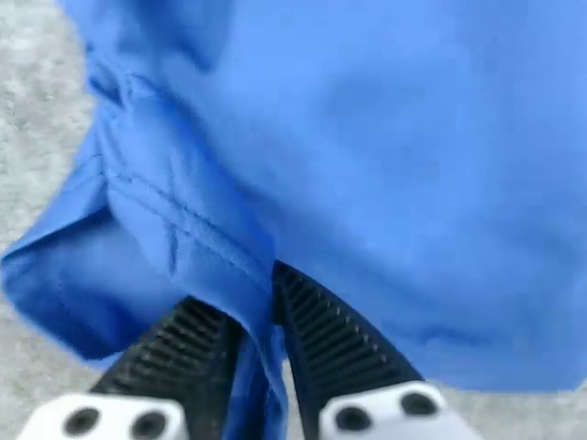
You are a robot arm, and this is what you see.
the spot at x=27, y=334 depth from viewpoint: 8 inches
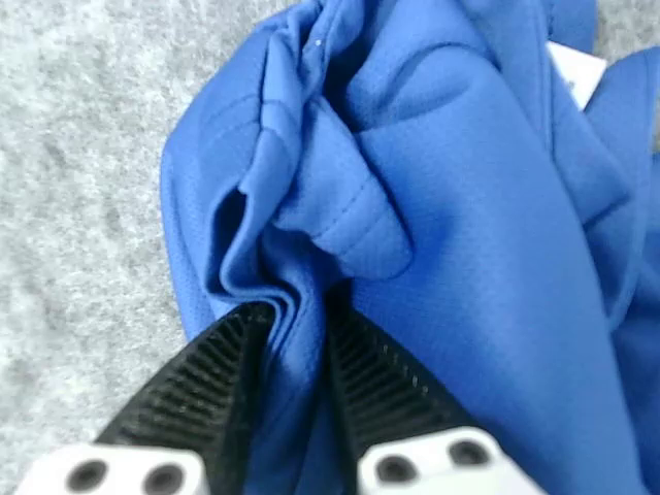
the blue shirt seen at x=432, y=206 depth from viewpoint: 4 inches
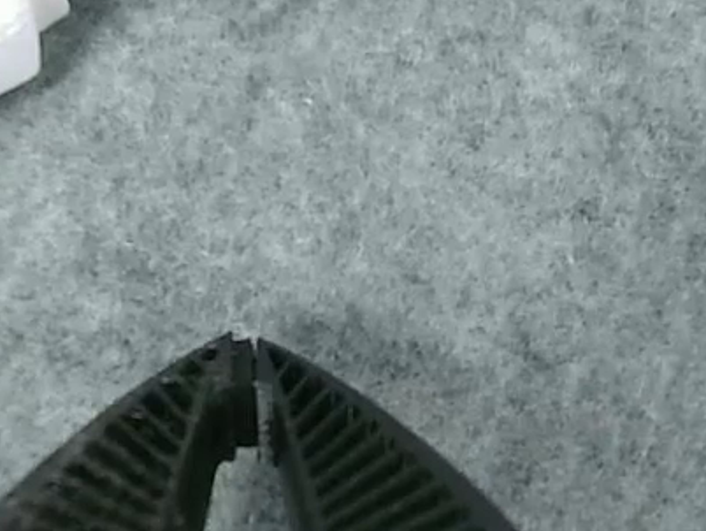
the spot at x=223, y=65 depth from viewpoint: 6 inches
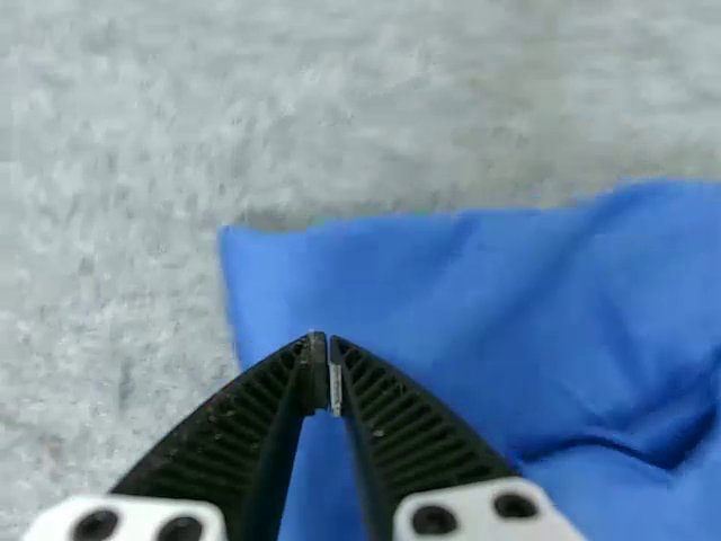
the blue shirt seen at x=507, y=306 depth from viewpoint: 6 inches
